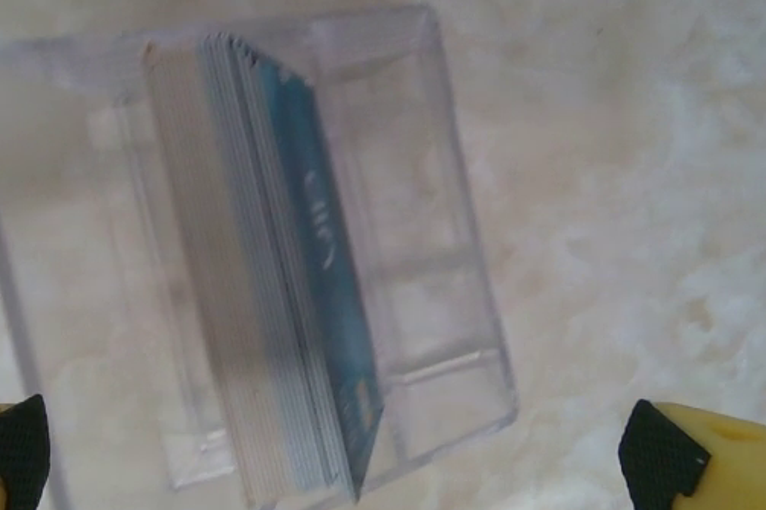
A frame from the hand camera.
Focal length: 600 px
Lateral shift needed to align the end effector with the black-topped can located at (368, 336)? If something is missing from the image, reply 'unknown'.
unknown
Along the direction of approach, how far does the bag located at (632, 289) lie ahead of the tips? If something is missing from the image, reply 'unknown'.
unknown
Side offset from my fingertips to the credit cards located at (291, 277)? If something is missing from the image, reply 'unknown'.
left: 7 mm
